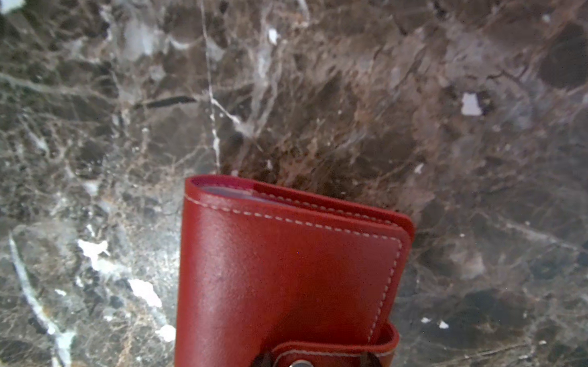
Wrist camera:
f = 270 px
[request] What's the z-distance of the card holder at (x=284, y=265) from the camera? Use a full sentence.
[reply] From where the picture was taken, the card holder at (x=284, y=265) is about 3.1in away.
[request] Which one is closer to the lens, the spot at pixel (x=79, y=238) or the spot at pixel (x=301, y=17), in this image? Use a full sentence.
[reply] Of the spot at pixel (x=79, y=238) and the spot at pixel (x=301, y=17), the one in front from the camera's view is the spot at pixel (x=301, y=17).
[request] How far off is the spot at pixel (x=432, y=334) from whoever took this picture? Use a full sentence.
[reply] By my estimate, the spot at pixel (x=432, y=334) is 4.0in from the camera.
